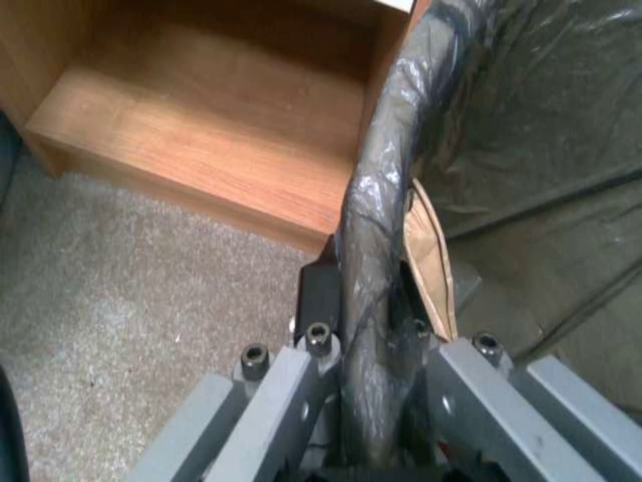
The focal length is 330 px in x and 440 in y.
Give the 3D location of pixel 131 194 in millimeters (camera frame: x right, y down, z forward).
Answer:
(-236, -46, 406)

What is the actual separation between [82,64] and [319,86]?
29.3 centimetres

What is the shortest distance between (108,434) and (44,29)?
1.068ft

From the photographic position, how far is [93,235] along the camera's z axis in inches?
14.96

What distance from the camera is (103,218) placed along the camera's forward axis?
390mm

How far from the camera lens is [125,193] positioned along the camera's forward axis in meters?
0.41

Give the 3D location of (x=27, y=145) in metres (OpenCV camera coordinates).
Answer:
(-0.331, -0.083, 0.365)

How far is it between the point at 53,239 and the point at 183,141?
0.554ft

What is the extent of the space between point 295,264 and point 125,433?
0.22 metres

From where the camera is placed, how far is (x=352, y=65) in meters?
0.49

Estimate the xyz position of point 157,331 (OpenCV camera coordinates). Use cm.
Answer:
(-17.7, 7.1, 35.4)

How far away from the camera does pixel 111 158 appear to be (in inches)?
14.03

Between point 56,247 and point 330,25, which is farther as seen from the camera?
point 330,25

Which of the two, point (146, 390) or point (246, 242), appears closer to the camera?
point (146, 390)

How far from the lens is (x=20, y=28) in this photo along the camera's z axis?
0.33 meters

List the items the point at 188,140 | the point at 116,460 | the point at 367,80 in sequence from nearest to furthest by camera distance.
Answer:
the point at 116,460 < the point at 188,140 < the point at 367,80

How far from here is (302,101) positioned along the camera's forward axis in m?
0.44

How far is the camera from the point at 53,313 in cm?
34.2

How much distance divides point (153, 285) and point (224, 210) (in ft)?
0.34

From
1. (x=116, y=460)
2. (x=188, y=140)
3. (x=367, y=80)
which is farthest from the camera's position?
(x=367, y=80)

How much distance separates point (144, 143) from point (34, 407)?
0.22 meters

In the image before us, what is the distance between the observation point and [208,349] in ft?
1.17

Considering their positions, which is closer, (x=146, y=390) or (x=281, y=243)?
(x=146, y=390)
